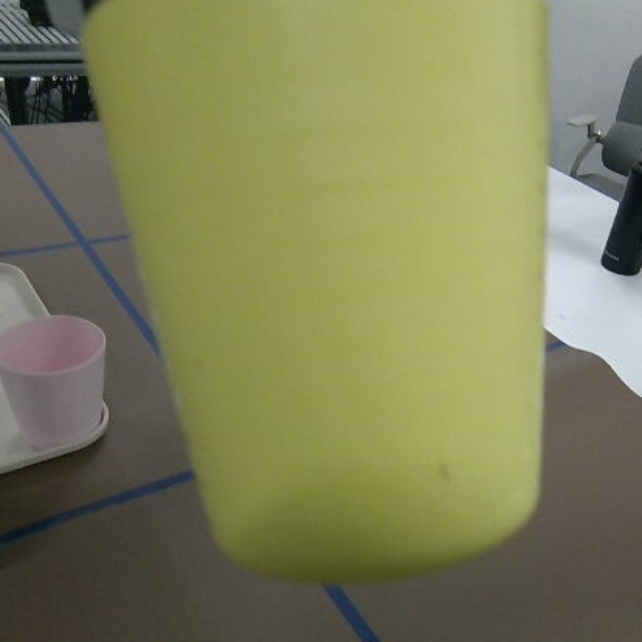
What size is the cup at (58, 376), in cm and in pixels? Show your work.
Real span ≈ 9.8 cm
Edges: (37, 317), (81, 437)
Span in pixels = √((81 − 37)² + (437 − 317)²) = 128 px
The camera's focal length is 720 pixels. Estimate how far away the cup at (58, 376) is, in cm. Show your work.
Distance = focal length × real span / span in pixels = 720 × 9.8 / 128 = 55.1 cm
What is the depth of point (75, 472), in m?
0.55
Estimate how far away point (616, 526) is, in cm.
59.6
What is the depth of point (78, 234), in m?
0.88
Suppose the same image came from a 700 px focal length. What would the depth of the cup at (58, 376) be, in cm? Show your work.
Distance = focal length × real span / span in pixels = 700 × 9.8 / 128 = 53.6 cm
